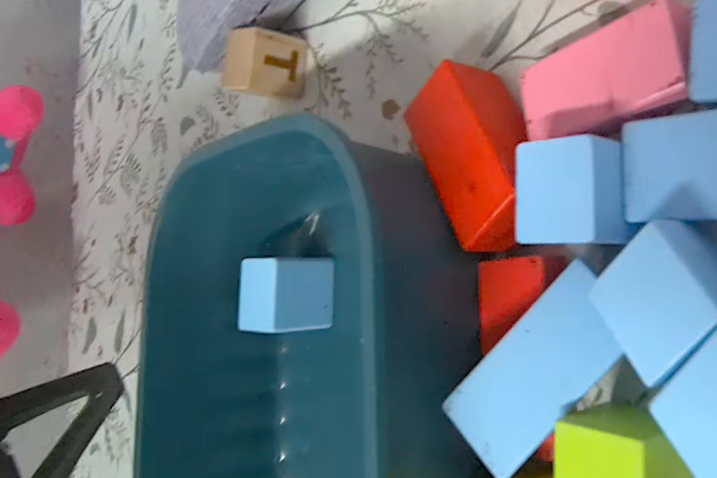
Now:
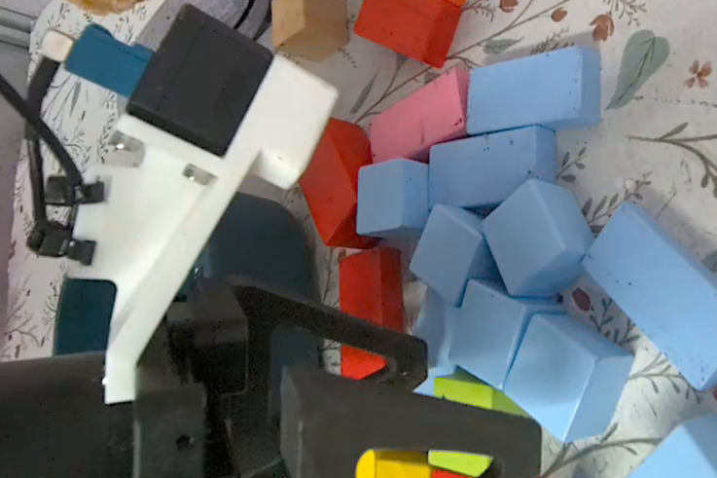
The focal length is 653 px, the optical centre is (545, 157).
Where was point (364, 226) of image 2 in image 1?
[528, 233]
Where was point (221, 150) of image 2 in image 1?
moved
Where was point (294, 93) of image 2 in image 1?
moved
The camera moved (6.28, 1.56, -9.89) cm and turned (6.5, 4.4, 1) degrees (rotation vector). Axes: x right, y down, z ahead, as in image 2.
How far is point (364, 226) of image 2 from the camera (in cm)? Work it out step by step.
In image 1: (528, 233)
Lens distortion: small
Without the rotation = (528, 233) rotated by (-6.5, -4.4, -1) degrees = (479, 311)
Parallax in x = 479 − 364 = 115 px
Pixels from centre = 479 − 545 = -66 px
Depth = (focal length × move right − pixels from centre × move ahead) ÷ parallax = (653 × 6.28 − (-66) × (-9.89)) ÷ 115 = (4100.84 − 652.74) ÷ 115 = 3448.1 ÷ 115 = 30.0 cm
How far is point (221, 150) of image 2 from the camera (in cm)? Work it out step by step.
In image 1: it moved, so can't triangulate
Depth ≈ 16.9 cm
